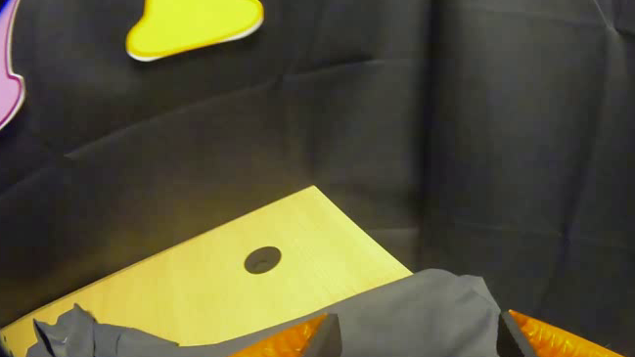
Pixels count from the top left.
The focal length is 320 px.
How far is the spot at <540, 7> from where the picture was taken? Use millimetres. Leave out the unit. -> 291
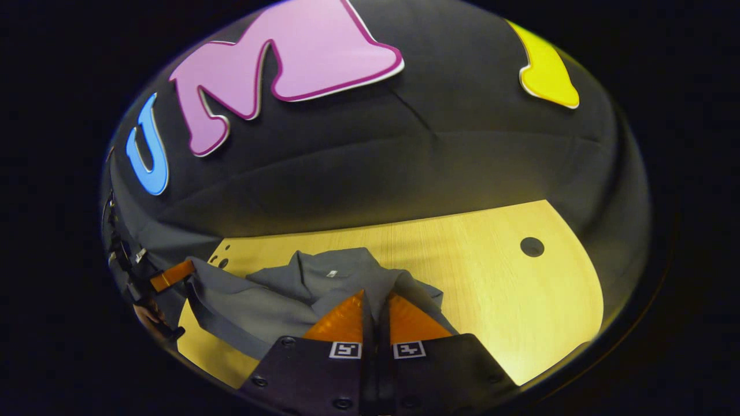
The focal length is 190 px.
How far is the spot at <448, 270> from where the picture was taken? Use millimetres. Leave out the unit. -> 287
